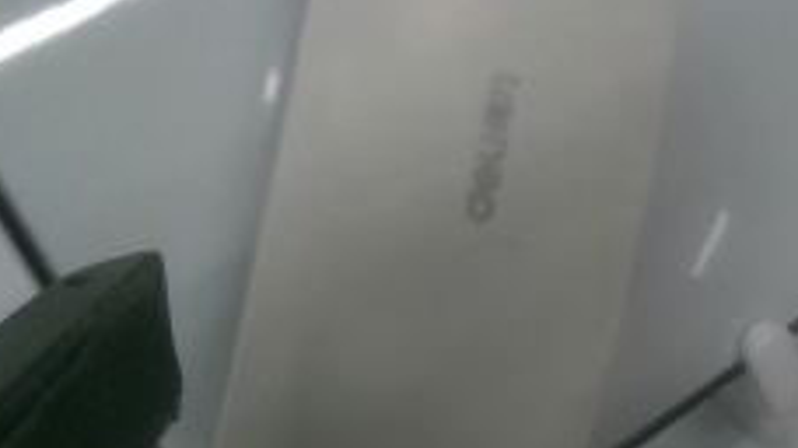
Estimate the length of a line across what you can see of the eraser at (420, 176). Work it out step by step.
Real size ≈ 5.6 cm
Endpoints: (275, 150), (641, 216)
Apparent size = √((641 - 275)² + (216 - 150)²) = 372 px
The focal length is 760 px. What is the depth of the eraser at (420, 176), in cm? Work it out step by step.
Distance from the camera = focal length · real size / apparent size = 760 · 5.6 / 372 = 11.4 cm
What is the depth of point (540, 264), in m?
0.12
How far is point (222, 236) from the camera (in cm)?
12.5
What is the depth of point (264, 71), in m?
0.12
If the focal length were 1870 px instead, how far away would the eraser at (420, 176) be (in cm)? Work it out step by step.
Distance from the camera = focal length · real size / apparent size = 1870 · 5.6 / 372 = 28.2 cm
